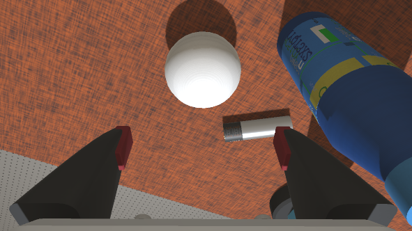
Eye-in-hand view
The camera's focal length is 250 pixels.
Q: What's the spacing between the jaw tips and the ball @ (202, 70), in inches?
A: Around 1.9 in.
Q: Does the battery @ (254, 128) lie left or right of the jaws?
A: Right.
